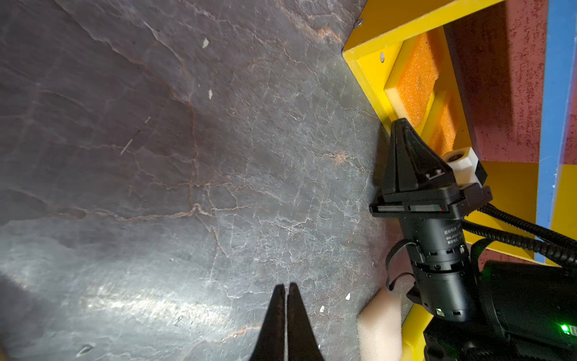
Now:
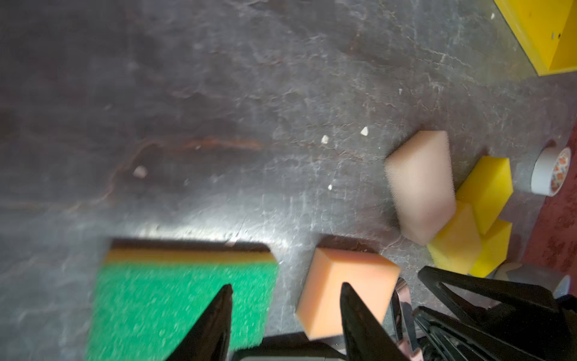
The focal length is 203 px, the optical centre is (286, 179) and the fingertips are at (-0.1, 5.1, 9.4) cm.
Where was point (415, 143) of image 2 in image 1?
[382, 300]
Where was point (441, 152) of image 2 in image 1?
[398, 307]
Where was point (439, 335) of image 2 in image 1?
out of view
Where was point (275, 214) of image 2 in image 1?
out of view
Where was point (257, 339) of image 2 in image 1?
out of view
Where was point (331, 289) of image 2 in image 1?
out of view
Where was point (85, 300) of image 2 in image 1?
out of view
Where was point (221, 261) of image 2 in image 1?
out of view
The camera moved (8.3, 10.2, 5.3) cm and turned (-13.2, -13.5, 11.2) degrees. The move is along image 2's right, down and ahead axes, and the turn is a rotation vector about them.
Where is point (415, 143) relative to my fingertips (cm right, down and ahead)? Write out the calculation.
In image 1: (382, 300)
Lens distortion: small, but non-square pixels can throw off triangulation
Estimated depth ≈ 22.3 cm
Right of the camera ≈ 14.2 cm
Down from the camera ≈ -3.6 cm
Offset = (right, down, depth) − fingertips = (14.2, -3.6, 22.3) − (-0.1, 5.1, 9.4) = (14.3, -8.7, 12.9) cm
Between the fingers? no
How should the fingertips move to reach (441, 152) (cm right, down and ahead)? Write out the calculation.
In image 1: (398, 307)
Lens distortion: small, but non-square pixels can throw off triangulation
Estimated depth ≈ 22.0 cm
Right of the camera ≈ 16.8 cm
Down from the camera ≈ -2.7 cm
Offset = (right, down, depth) − fingertips = (16.8, -2.7, 22.0) − (-0.1, 5.1, 9.4) = (16.9, -7.8, 12.6) cm
Between the fingers? no
